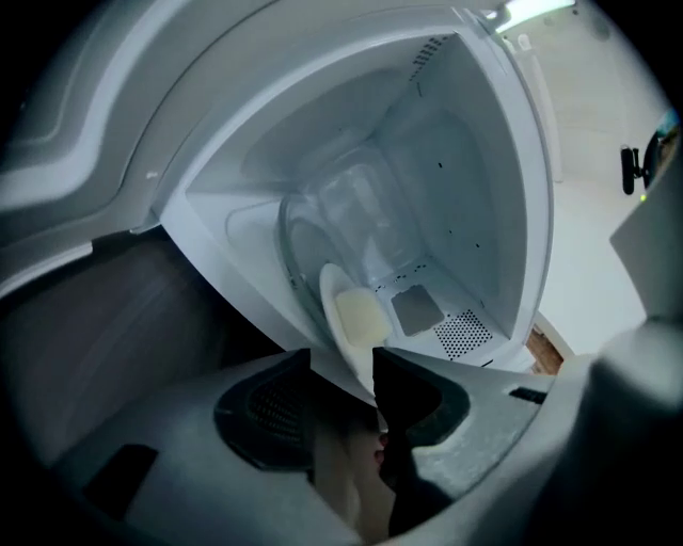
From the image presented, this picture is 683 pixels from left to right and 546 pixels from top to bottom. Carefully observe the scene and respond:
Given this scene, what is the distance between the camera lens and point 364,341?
0.472ft

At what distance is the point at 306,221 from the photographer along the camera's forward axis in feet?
0.775

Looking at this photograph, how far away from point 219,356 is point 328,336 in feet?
0.292

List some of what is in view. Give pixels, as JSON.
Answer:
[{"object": "glass turntable", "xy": [316, 208]}, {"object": "plate", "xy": [332, 291]}]

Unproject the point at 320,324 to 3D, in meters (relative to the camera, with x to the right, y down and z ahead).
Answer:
(-0.020, 0.048, 0.138)

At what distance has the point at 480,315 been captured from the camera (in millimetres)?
189

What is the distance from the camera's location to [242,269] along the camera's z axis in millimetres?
92

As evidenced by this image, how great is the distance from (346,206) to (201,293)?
30.5 cm

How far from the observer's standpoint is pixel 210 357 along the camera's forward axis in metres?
0.082

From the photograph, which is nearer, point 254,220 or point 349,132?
point 254,220

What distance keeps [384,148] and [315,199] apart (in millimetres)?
168

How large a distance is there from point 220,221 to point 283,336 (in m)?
0.094

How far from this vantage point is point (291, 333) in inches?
4.51

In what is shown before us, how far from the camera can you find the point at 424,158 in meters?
0.183

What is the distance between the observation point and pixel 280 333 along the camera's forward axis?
0.373ft

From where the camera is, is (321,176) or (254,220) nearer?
(254,220)

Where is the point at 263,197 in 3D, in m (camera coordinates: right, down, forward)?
(-0.085, -0.078, 0.153)

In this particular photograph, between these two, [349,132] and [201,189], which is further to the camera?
[349,132]
